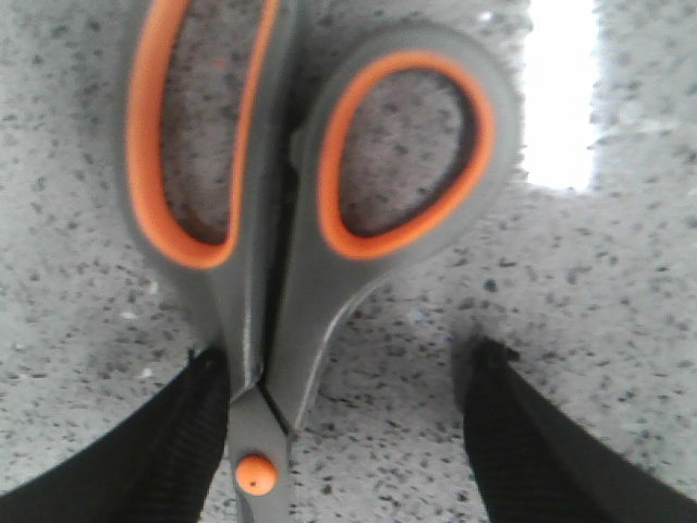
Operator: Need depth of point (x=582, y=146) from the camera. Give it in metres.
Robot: around 0.110 metres
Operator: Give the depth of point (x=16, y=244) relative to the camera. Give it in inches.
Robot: around 5.3 inches
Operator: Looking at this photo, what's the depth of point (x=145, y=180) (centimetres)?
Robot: around 11.8 centimetres
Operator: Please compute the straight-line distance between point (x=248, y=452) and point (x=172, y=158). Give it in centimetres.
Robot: around 7.5 centimetres
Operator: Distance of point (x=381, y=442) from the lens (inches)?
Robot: around 5.3 inches
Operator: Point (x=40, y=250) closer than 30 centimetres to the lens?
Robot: yes
